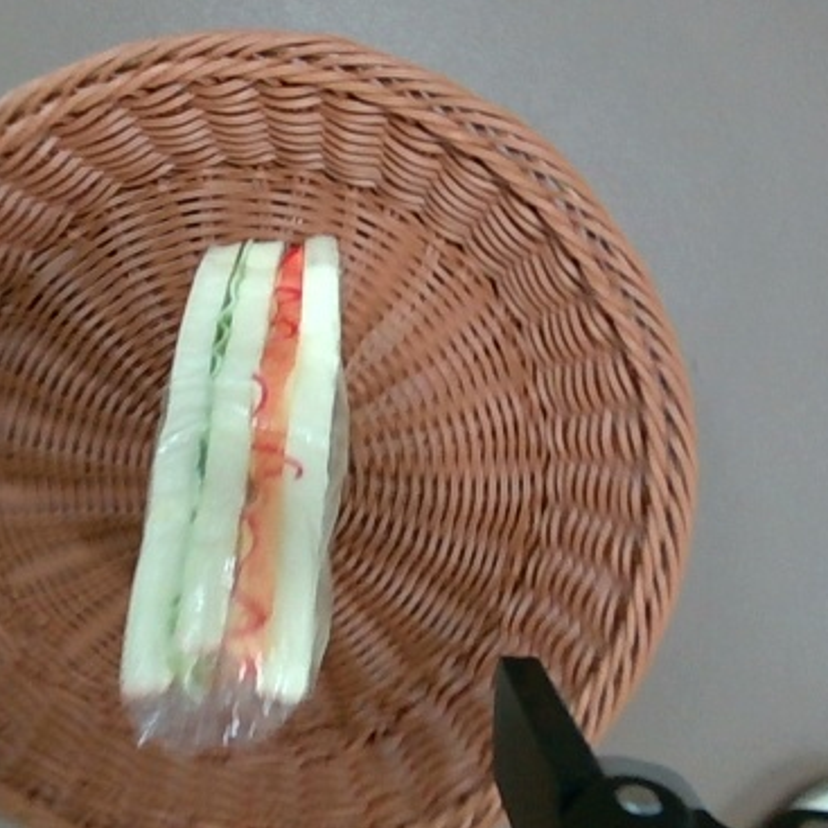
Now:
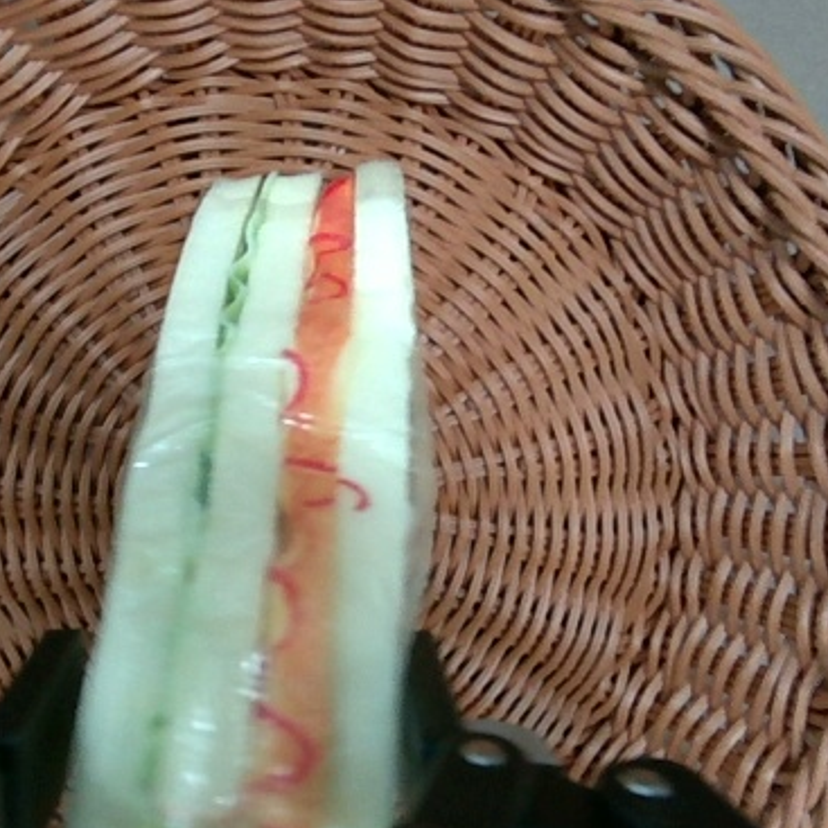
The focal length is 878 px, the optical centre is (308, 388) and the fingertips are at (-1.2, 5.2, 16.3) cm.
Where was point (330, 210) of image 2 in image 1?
[287, 271]
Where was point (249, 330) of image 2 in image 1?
[231, 360]
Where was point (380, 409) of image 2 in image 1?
[312, 413]
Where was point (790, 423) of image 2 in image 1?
[608, 416]
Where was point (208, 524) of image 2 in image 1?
[204, 486]
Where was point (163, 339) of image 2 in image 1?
[176, 365]
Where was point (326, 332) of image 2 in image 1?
[280, 362]
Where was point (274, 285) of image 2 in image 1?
[248, 327]
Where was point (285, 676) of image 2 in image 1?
[248, 574]
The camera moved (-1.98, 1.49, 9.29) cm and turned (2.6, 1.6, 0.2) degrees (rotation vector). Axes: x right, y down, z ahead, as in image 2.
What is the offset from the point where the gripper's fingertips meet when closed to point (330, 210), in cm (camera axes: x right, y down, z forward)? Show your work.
Same point in image 1: (287, 271)
Lens distortion: small
With the camera's turn undone = (287, 271) rotated by (-2.6, -1.6, -0.2) degrees = (262, 311)
Shift in y = 311 - 210 = 101 px
Pixels from centre = 311 - 388 = -77 px
Depth = (focal length * move down - pixels from centre * move ahead) / shift = (878 * 1.49 - (-77) * 9.29) / 101 = (1308.22 - (-715.33)) / 101 = 2023.55 / 101 = 20.0 cm
Right of the camera = (x - centre x) * depth / focal length = (330 - 308) * 20.0 / 878 = 0.5 cm
Down from the camera = (y - centre y) * depth / focal length = (210 - 388) * 20.0 / 878 = -4.1 cm
Offset = (right, down, depth) - fingertips = (0.5, -4.1, 20.0) - (-1.2, 5.2, 16.3) = (1.7, -9.3, 3.7) cm
Would closing now pinch that exact spot? no
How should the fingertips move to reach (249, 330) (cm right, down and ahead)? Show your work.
Same point in image 1: (231, 360)
Lens distortion: small
With the camera's turn undone = (231, 360) rotated by (-2.6, -1.6, -0.2) degrees = (206, 400)
Shift in y = 400 - 330 = 70 px
Pixels from centre = 400 - 388 = 12 px
Depth = (focal length * move down - pixels from centre * move ahead) / shift = (878 * 1.49 - 12 * 9.29) / 70 = (1308.22 - 111.48) / 70 = 1196.74 / 70 = 17.1 cm
Right of the camera = (x - centre x) * depth / focal length = (249 - 308) * 17.1 / 878 = -1.1 cm
Down from the camera = (y - centre y) * depth / focal length = (330 - 388) * 17.1 / 878 = -1.1 cm
Offset = (right, down, depth) - fingertips = (-1.1, -1.1, 17.1) - (-1.2, 5.2, 16.3) = (0.1, -6.3, 0.8) cm
Would closing now pinch that exact spot? no
